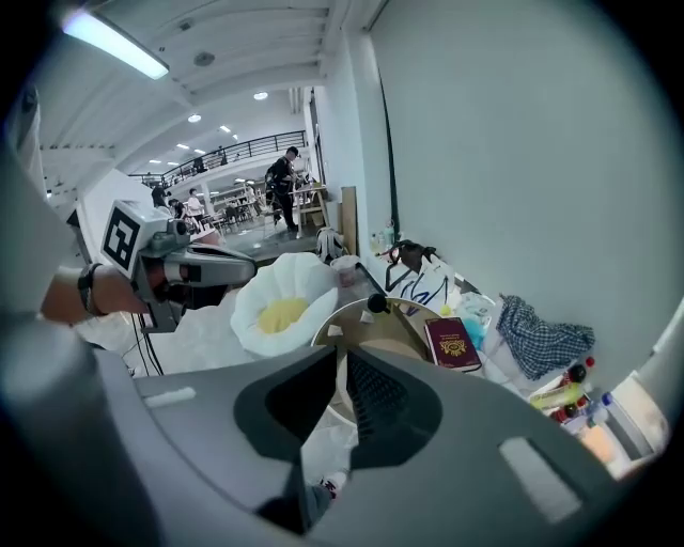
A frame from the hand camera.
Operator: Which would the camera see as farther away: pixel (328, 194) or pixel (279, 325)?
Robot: pixel (328, 194)
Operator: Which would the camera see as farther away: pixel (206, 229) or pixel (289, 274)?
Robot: pixel (206, 229)
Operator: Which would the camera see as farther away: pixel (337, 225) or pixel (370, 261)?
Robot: pixel (337, 225)
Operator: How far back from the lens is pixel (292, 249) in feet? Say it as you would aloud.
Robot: eight feet
